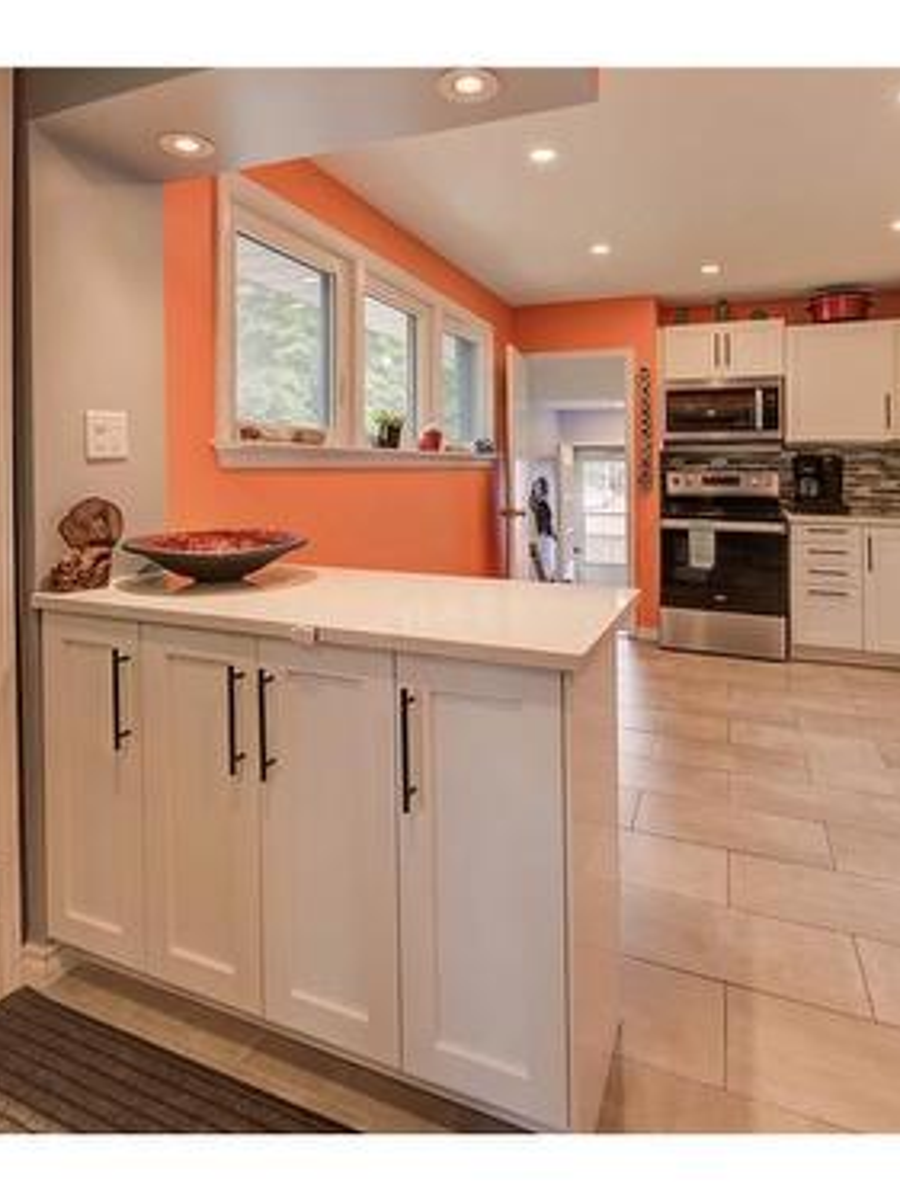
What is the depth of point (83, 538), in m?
1.80
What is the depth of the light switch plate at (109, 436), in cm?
188.7
